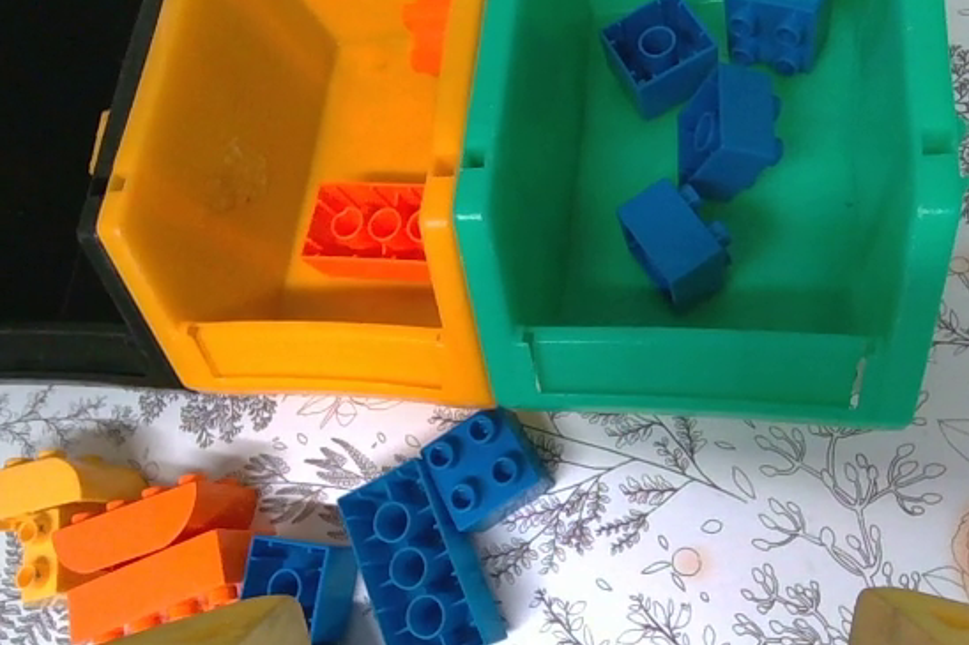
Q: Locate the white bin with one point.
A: white bin not found
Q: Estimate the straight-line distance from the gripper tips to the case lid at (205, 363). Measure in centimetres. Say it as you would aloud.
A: no case lid visible
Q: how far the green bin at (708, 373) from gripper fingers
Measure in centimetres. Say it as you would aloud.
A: eleven centimetres
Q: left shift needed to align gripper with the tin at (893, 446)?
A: not visible
